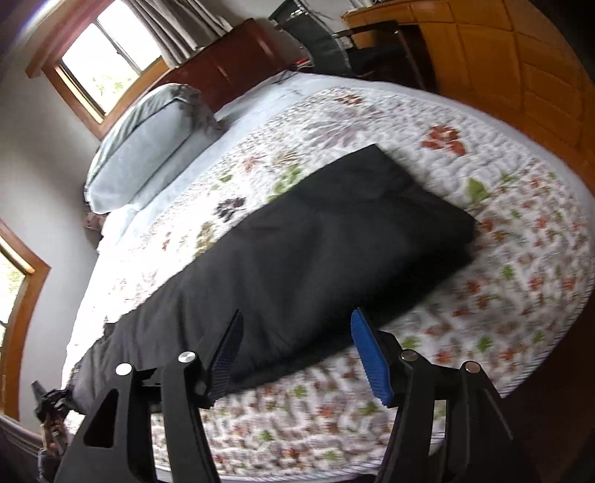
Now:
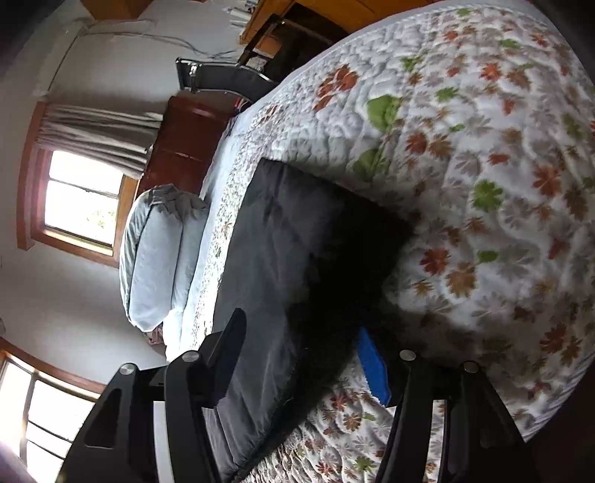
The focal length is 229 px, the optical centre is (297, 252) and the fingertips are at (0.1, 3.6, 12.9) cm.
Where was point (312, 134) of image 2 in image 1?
[414, 159]
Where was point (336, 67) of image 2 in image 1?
[447, 124]
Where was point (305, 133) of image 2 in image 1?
[406, 152]
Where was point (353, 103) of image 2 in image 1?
[457, 168]
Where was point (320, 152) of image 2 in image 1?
[419, 177]
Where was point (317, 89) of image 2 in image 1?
[426, 128]
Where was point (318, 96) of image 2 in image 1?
[427, 135]
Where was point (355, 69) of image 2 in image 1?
[464, 142]
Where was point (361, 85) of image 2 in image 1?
[468, 160]
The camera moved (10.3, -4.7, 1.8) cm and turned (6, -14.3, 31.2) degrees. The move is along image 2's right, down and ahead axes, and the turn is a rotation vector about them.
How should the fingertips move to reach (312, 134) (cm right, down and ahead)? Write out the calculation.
In image 1: (414, 159)
Lens distortion: too large to triangulate
Estimated depth ≈ 18.6 cm
Right of the camera ≈ 1.4 cm
Down from the camera ≈ -10.6 cm
Offset = (right, down, depth) - fingertips = (1.4, -10.6, 18.6) - (0.1, 3.6, 12.9) = (1.3, -14.2, 5.7) cm
Between the fingers? no
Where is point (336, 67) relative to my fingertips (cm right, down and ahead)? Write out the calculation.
In image 1: (447, 124)
Lens distortion: too large to triangulate
Estimated depth ≈ 19.0 cm
Right of the camera ≈ 4.3 cm
Down from the camera ≈ -20.7 cm
Offset = (right, down, depth) - fingertips = (4.3, -20.7, 19.0) - (0.1, 3.6, 12.9) = (4.2, -24.3, 6.1) cm
Between the fingers? no
